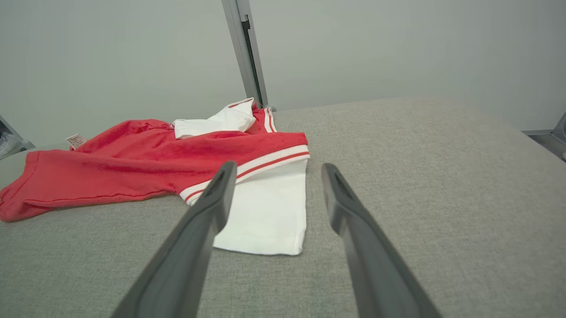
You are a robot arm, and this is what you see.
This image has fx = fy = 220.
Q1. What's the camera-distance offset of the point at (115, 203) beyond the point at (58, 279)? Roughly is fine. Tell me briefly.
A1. Estimated 7cm.

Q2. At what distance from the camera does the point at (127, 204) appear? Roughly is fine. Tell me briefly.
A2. About 26cm from the camera.

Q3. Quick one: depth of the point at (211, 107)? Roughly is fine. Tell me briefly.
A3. Depth: 72cm.

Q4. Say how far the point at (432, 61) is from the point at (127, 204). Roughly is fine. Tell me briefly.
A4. approx 76cm

